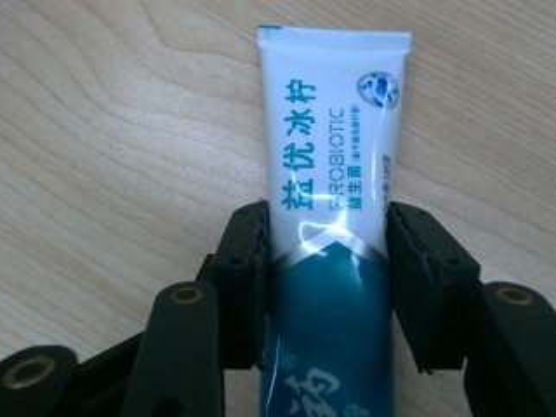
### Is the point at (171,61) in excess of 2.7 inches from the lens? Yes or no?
Yes.

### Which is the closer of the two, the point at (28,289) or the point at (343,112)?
point at (343,112)

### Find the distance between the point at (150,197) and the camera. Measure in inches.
4.6

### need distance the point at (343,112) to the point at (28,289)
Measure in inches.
4.1

